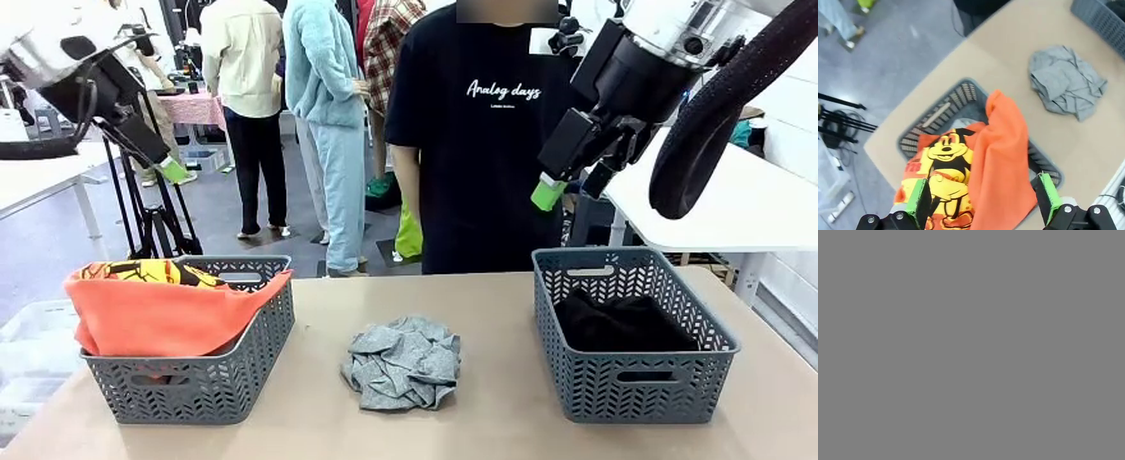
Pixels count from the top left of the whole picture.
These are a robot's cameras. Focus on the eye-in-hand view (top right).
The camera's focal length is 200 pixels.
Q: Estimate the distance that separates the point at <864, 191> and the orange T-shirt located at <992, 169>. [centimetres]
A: Approx. 155.4 cm
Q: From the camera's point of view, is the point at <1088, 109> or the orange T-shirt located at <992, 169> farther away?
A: The point at <1088, 109>
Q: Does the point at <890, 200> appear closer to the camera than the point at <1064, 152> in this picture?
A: No
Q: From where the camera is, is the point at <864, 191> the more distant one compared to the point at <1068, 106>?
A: Yes
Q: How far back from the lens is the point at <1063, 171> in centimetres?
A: Approx. 46.8 cm
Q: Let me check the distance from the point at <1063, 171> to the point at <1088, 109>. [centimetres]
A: Approx. 18.1 cm
